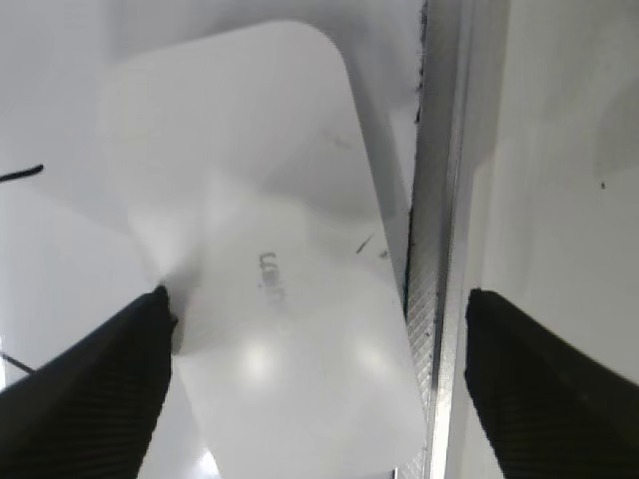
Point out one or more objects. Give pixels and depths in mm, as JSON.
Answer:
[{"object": "eraser", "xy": [281, 270], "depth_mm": 131}]

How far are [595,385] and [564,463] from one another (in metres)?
0.013

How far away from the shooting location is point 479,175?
0.170 meters

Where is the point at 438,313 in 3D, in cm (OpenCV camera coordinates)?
(4.1, 3.2, 17.1)

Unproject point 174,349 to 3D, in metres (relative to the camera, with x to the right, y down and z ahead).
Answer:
(-0.040, 0.035, 0.134)

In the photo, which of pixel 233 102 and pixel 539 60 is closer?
pixel 233 102

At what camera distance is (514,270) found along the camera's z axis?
179mm

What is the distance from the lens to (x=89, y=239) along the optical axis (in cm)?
16.8

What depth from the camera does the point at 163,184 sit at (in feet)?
0.413

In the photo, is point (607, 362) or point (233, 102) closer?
point (233, 102)

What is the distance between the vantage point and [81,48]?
0.506 ft

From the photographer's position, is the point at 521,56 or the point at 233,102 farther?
the point at 521,56

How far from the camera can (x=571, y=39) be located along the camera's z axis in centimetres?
16.1

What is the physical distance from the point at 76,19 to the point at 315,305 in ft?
0.375

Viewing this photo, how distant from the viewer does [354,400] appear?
13.9 cm

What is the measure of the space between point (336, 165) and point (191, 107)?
0.039 metres

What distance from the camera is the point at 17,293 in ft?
0.565

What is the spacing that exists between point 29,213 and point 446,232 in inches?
5.52
